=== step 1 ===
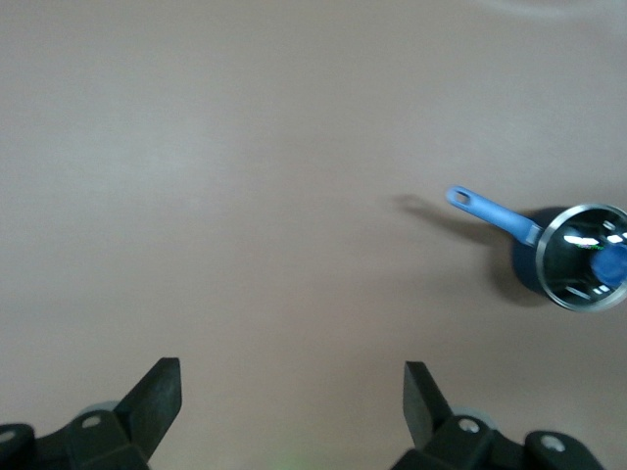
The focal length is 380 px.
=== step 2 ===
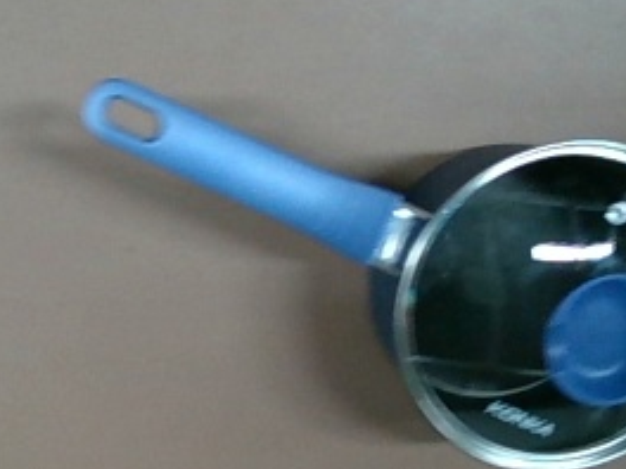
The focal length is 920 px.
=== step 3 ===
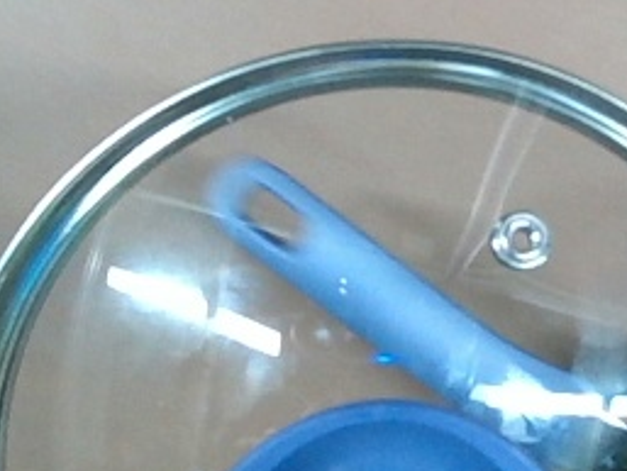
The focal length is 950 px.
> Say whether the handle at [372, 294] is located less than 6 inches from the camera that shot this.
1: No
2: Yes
1: No
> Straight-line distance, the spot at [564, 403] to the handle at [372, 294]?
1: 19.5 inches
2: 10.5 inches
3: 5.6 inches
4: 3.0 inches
4: 3.0 inches
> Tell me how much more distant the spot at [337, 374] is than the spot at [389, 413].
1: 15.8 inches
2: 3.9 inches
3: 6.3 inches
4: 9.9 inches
4: 9.9 inches
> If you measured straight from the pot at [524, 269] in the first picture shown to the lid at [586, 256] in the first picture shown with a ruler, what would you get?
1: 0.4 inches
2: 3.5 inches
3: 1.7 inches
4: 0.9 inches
2: 3.5 inches
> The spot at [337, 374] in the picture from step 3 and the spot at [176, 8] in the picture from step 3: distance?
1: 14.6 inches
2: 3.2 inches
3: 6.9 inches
3: 6.9 inches
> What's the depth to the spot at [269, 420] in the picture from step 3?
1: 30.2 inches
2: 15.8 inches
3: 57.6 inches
2: 15.8 inches
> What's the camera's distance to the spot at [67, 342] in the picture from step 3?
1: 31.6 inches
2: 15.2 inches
2: 15.2 inches
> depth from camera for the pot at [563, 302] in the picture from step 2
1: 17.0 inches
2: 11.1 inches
1: 17.0 inches
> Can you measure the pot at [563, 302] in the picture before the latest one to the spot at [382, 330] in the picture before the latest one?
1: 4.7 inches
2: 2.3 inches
1: 4.7 inches
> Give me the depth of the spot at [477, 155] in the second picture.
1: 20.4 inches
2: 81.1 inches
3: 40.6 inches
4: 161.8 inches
1: 20.4 inches
